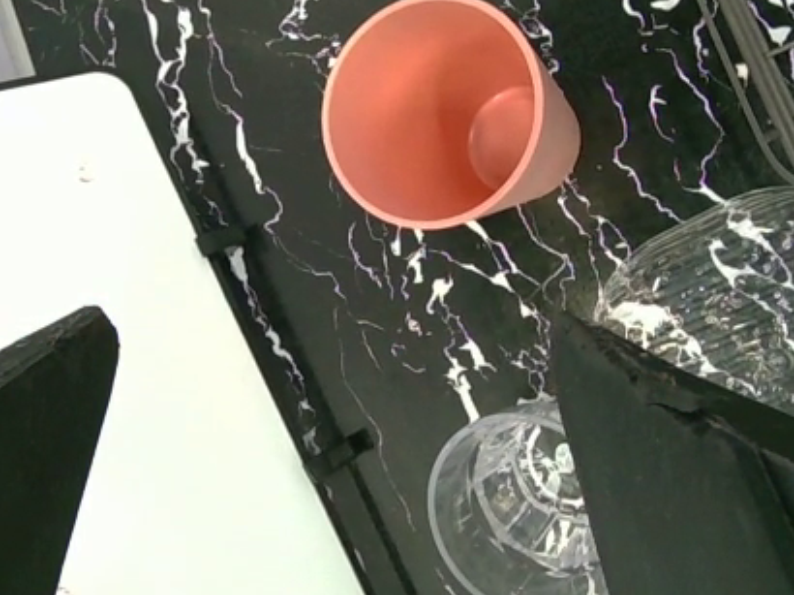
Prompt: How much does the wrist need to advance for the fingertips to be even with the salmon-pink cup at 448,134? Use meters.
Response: 0.202 m.

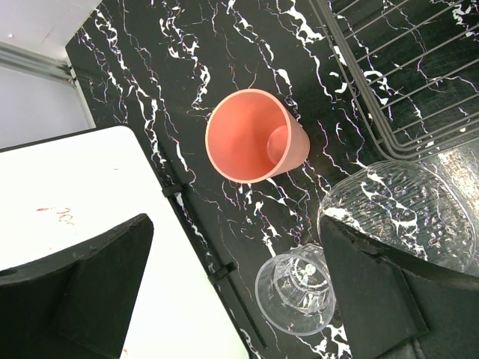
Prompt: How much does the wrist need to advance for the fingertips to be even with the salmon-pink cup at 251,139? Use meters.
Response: 0.193 m.

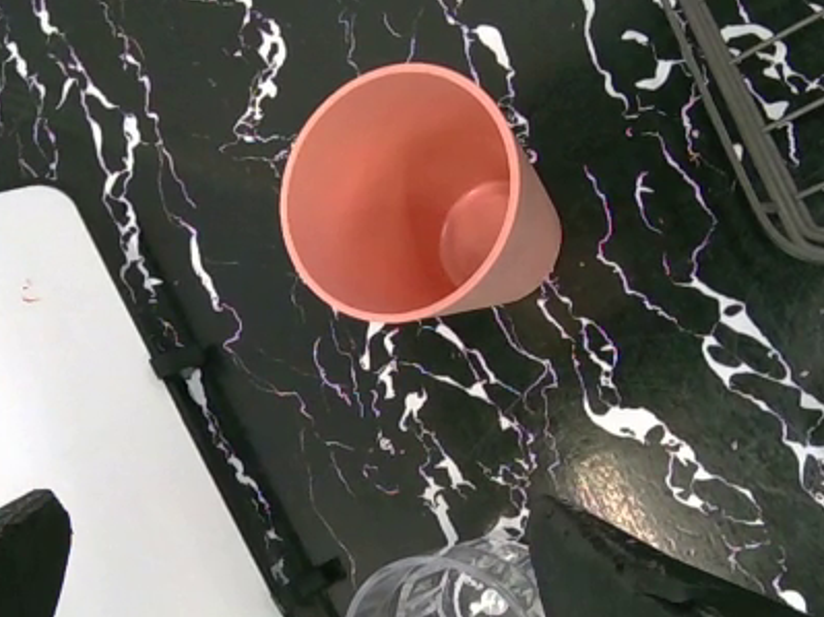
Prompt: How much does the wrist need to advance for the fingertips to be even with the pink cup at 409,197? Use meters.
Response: 0.225 m.

